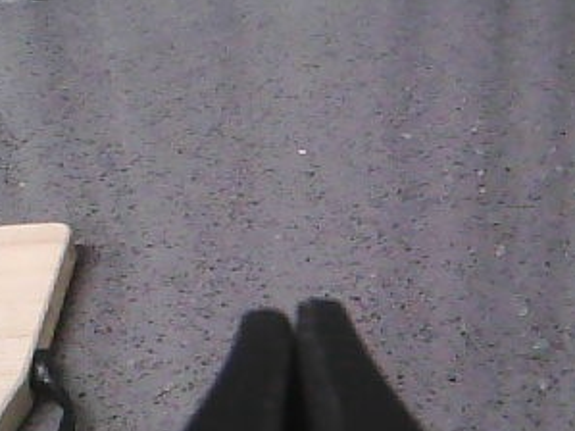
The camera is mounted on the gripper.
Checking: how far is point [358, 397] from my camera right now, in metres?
About 0.093 m
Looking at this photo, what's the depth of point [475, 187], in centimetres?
About 48.3 cm
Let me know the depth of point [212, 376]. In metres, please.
About 0.392 m
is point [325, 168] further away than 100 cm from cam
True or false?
False
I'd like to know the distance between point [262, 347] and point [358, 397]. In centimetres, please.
About 1.5 cm
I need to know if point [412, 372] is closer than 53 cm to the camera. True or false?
True
